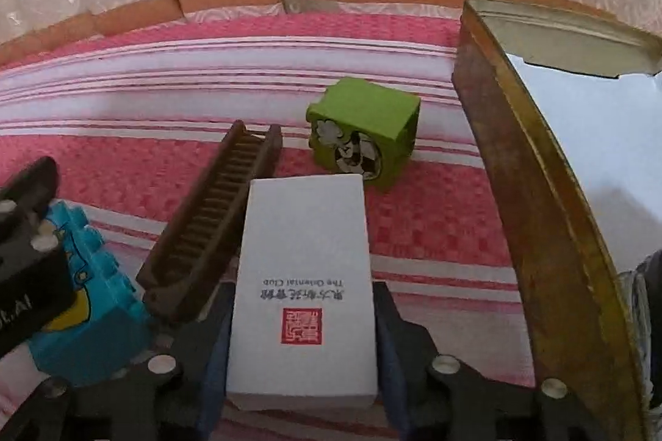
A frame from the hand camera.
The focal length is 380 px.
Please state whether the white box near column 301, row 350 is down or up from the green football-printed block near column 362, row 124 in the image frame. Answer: down
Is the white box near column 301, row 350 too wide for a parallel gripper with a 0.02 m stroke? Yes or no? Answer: yes
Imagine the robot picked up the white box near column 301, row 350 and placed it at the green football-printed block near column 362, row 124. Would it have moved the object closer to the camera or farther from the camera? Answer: farther
